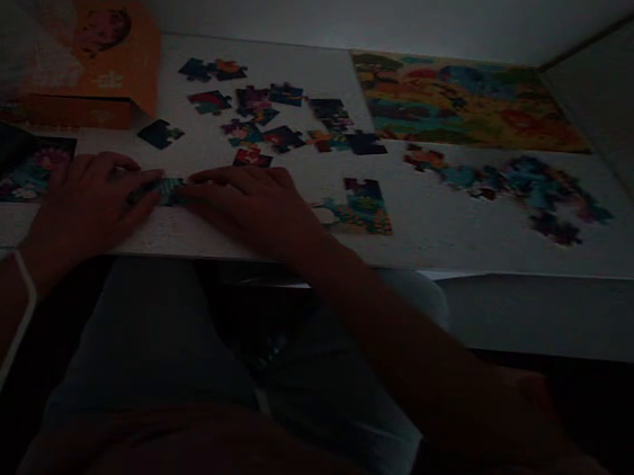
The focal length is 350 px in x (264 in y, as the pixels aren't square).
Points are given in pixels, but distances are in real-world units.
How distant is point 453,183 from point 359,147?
0.411 ft

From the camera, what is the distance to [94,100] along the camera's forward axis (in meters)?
0.291

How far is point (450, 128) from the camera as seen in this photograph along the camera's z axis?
0.582 meters

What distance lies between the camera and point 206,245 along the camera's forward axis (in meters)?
0.347

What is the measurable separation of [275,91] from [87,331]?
0.525 metres

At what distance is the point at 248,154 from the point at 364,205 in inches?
6.04

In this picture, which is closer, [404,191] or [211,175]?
[211,175]

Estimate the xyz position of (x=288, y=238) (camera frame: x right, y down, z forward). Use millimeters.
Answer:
(-26, 3, 361)

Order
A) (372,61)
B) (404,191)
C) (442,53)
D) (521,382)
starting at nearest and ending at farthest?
(404,191)
(372,61)
(442,53)
(521,382)

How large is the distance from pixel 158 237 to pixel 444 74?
0.559 m

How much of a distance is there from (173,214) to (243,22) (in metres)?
0.440

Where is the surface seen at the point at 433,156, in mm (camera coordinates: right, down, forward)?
(139, -141, 546)

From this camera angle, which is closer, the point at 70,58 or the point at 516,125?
the point at 70,58

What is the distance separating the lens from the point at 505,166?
22.95 inches

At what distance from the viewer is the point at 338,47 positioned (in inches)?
22.44

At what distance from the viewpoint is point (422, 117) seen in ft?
1.879

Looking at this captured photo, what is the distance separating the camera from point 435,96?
23.68 inches

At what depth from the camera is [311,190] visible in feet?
1.443

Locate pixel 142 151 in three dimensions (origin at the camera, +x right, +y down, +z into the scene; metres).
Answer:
(-0.185, -0.127, 0.356)

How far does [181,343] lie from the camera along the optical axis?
462 mm

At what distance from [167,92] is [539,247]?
50.4 cm

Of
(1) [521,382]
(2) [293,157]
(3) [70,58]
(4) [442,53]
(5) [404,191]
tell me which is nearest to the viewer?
(3) [70,58]

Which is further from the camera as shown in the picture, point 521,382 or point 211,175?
point 521,382
